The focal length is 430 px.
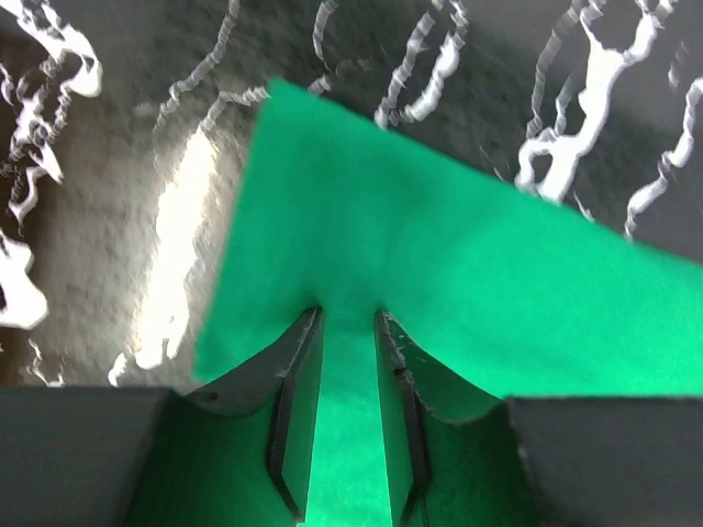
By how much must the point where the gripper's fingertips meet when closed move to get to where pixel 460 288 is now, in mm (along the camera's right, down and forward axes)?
(40, -12, 3)

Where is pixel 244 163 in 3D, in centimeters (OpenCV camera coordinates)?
(-3.5, -3.3, 13.6)

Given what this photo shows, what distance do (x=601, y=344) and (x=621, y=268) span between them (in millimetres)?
30

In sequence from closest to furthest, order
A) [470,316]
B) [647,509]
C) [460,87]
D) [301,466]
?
[647,509] < [301,466] < [460,87] < [470,316]

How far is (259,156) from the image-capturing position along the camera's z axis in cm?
13.5

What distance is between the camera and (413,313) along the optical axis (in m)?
0.154

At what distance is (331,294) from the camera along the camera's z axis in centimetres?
15.0

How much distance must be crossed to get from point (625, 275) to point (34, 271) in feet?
0.681

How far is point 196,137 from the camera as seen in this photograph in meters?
0.132

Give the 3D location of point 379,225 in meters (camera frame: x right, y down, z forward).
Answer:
(0.009, -0.014, 0.143)

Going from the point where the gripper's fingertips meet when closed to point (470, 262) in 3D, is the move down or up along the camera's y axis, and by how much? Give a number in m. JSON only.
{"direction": "up", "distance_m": 0.021}

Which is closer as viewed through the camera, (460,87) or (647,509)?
(647,509)

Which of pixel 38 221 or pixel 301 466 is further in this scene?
pixel 38 221

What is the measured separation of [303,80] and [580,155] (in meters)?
0.096

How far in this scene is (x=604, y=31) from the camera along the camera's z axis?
133 mm

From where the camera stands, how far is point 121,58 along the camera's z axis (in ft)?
0.407

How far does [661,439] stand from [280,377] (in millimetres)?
67

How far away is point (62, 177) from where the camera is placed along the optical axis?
0.435 ft

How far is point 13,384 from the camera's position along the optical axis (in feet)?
0.502

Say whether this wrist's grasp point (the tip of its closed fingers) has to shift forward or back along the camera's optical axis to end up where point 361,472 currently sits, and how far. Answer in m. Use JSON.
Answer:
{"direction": "forward", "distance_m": 0.026}

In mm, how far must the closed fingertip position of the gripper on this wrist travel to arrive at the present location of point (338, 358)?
17

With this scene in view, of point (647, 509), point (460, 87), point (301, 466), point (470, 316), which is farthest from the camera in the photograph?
point (470, 316)

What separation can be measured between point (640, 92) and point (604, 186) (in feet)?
0.103

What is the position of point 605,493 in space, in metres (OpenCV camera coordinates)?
(0.018, 0.016, 0.029)

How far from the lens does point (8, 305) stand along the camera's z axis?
14.4cm

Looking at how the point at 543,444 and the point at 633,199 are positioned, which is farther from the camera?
the point at 633,199
